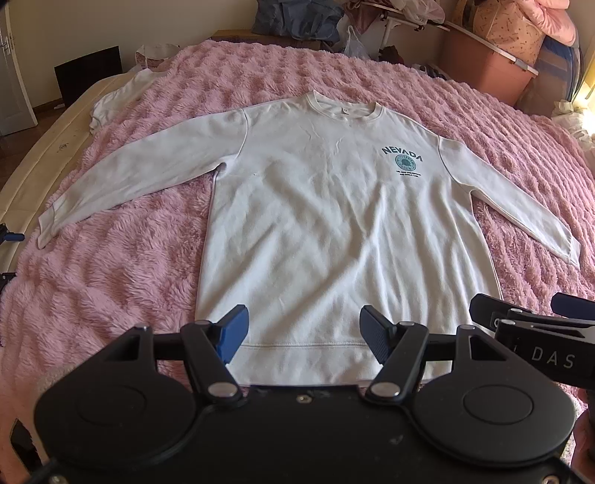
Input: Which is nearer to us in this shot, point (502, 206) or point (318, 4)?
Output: point (502, 206)
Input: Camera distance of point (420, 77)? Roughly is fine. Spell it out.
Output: ninety-one centimetres
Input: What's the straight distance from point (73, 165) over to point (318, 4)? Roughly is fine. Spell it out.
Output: one hundred forty-eight centimetres
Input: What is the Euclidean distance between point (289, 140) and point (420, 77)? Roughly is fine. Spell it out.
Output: seventy-eight centimetres
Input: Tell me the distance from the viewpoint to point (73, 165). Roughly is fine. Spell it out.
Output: fifty-two centimetres
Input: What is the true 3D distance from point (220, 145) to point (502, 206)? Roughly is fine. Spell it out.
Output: sixty-three centimetres
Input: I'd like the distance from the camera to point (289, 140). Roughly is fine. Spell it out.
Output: fifty-four centimetres
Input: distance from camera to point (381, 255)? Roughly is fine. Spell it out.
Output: forty-one centimetres
